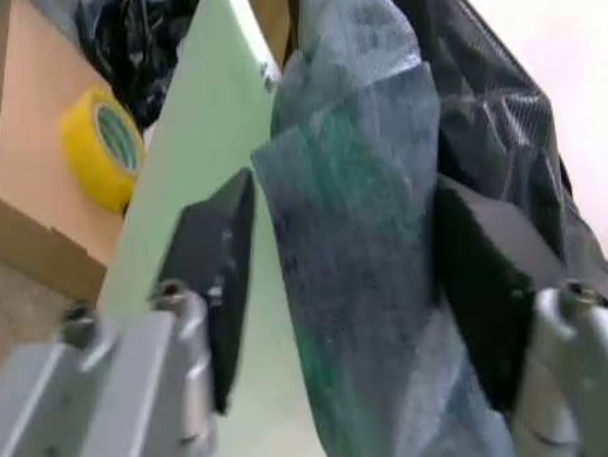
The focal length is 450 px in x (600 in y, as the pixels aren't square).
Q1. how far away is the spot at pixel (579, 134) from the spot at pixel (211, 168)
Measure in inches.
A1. around 17.3 inches

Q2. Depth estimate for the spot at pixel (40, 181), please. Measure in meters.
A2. around 0.488 meters

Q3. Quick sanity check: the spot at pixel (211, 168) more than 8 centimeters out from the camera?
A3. yes

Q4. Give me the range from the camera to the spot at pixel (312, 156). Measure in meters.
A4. around 0.134 meters

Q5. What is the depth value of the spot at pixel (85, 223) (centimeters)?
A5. around 52.8 centimeters

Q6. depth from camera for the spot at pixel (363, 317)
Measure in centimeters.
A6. around 13.6 centimeters

